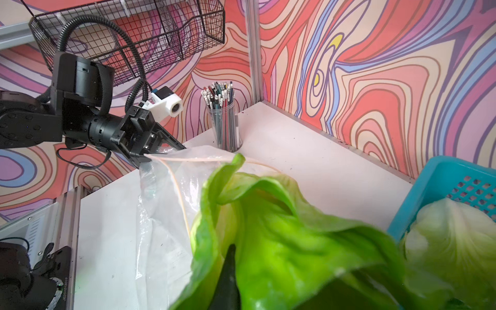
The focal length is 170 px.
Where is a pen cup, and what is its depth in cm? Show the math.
Position in the image: (223, 115)
Edge pixels: (213, 132), (238, 126)
Apparent size = √((238 − 213)² + (132 − 126)²) = 26 px
True size ≈ 7.8 cm
Distance = focal length × true size / apparent size = 170 × 7.8 / 26 = 51.0 cm
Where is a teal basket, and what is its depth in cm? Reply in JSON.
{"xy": [445, 170], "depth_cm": 30.6}
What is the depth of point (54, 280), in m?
0.340
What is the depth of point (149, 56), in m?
0.498
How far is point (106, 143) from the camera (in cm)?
27.6
